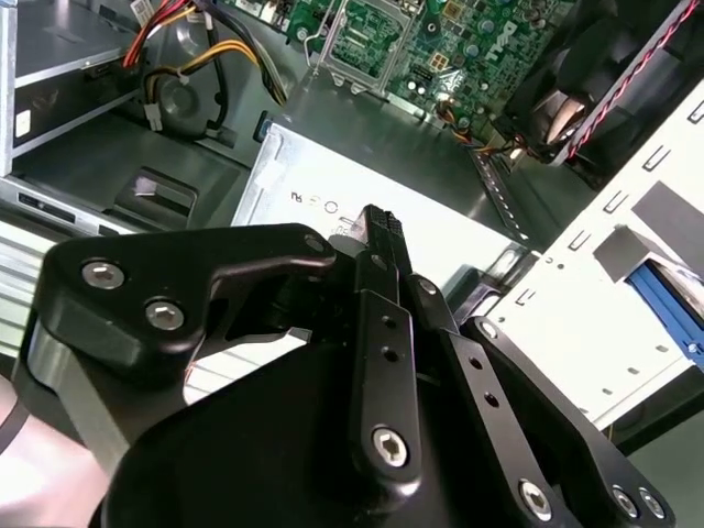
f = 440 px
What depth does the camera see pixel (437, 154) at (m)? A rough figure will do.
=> 0.27 metres.
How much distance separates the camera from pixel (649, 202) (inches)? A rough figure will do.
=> 14 inches.
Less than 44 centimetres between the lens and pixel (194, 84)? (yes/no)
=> Yes.
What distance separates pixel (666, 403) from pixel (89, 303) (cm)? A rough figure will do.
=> 213 centimetres.
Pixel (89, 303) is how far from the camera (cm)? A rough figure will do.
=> 7 centimetres.
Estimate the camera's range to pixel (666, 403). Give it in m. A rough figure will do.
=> 1.68 metres.
